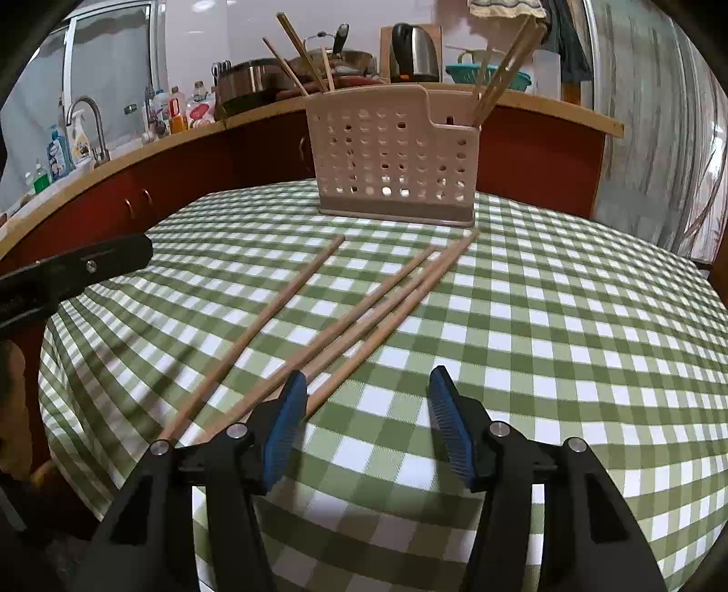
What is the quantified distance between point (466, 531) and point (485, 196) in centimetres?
38.9

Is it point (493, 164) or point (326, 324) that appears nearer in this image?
point (326, 324)

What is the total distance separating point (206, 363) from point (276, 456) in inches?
4.26

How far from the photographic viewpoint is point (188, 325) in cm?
18.2

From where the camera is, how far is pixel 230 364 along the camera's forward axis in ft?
0.493

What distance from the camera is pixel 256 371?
5.77 inches

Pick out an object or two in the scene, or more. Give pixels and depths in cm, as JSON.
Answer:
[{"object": "green-and-white checked tablecloth", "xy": [568, 319], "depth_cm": 15.9}, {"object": "perforated beige utensil holder", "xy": [395, 155], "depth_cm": 24.4}]

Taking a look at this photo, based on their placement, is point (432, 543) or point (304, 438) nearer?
point (432, 543)

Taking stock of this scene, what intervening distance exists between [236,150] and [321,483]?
38.96 inches

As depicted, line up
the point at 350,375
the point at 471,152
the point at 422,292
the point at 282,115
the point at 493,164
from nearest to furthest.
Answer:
the point at 350,375 < the point at 422,292 < the point at 471,152 < the point at 493,164 < the point at 282,115

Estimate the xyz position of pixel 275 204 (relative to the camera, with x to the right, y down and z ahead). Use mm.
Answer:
(-134, -152, 377)

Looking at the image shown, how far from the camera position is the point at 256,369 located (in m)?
0.148

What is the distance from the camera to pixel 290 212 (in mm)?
339

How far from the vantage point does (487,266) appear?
0.701ft

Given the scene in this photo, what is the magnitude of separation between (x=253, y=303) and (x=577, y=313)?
0.789ft

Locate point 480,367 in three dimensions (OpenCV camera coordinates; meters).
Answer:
(0.061, 0.032, 0.139)

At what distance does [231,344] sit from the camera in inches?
6.47

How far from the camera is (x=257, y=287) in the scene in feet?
0.697
